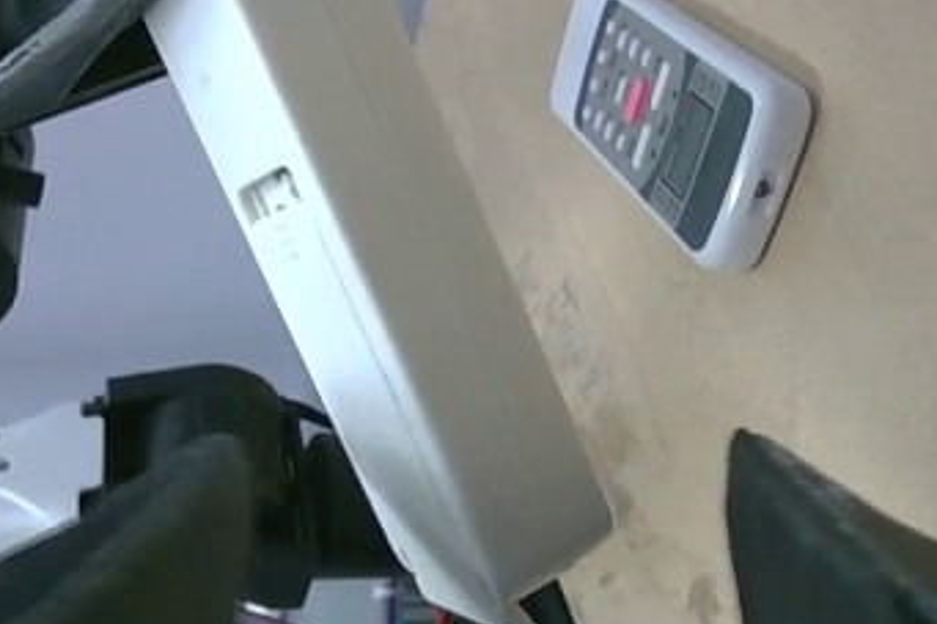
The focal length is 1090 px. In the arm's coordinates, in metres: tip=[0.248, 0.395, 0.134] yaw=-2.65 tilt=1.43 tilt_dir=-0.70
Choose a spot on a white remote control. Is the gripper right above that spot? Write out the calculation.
White remote control: at (691, 122)
Going straight down, the gripper lands at: (487, 454)
Error right in the image ≈ -0.093 m (as if seen from straight overhead; perspective puts the point's pixel right of the landing spot)
Error up in the image ≈ 0.114 m
Image right, in the arm's axes = (cos(yaw), sin(yaw)) = (cos(-2.65), sin(-2.65)) = (-0.882, -0.472)
Image up, in the arm's axes = (-sin(yaw), cos(yaw)) = (0.472, -0.882)
Move = error right * image right + error up * image up = -0.093 * (-0.882, -0.472) + 0.114 * (0.472, -0.882) = (0.136, -0.057) m
Target = tip + move = (0.248, 0.395) + (0.136, -0.057) = (0.384, 0.338) m
Length of the move = sqrt(0.136^2 + (-0.057)^2) = 0.147 m
Lined up (within 0.02 m)? 0.147 >= 0.02, so no
